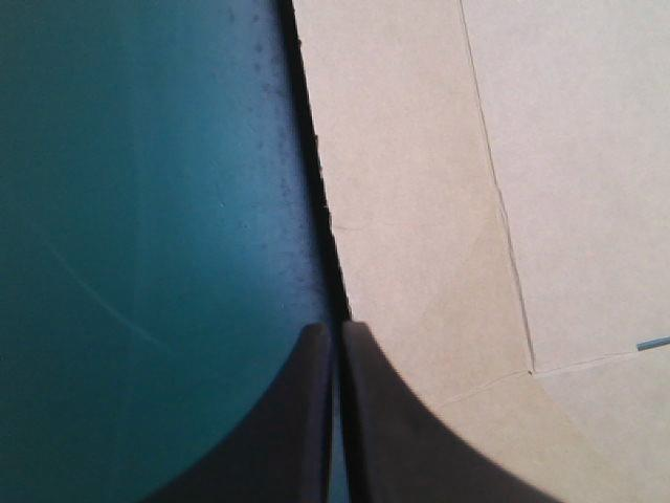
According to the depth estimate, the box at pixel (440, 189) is 25.9 centimeters from the camera.
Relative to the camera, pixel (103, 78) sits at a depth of 24.0 centimeters.
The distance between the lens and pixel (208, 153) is 24.3 centimeters.
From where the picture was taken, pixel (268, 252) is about 24.2 centimeters away.
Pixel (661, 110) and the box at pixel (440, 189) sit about 13.4 centimeters from each other.
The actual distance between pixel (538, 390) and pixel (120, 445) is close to 19.4 centimeters.
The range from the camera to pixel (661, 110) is 28.4 centimeters.
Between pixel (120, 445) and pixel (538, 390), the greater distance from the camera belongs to pixel (538, 390).
